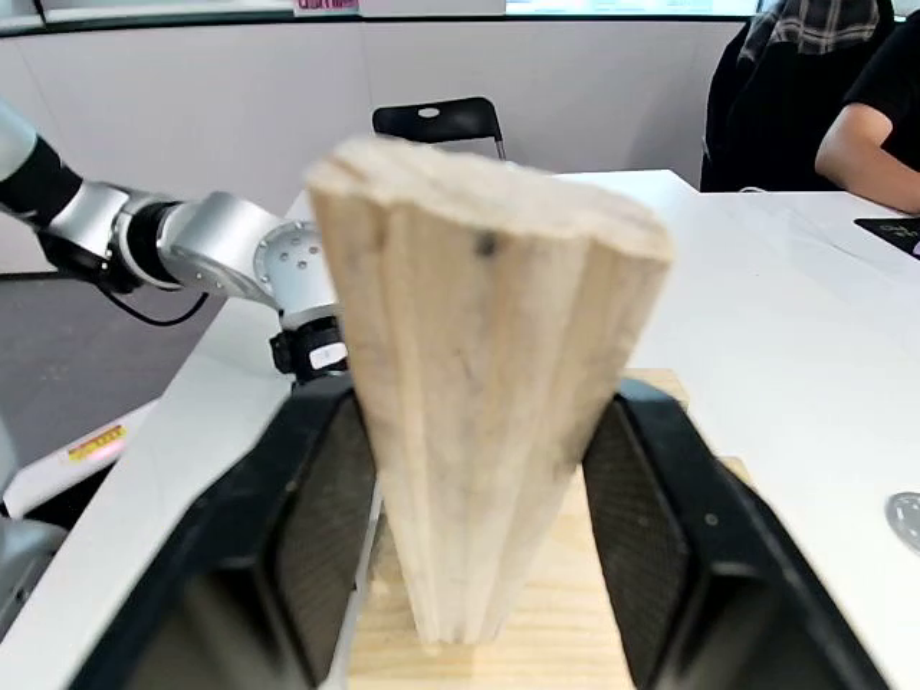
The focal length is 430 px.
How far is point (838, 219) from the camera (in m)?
0.666
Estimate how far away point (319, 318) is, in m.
0.268
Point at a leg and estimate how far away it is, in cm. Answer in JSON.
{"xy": [480, 419], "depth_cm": 7.1}
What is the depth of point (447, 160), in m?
0.066
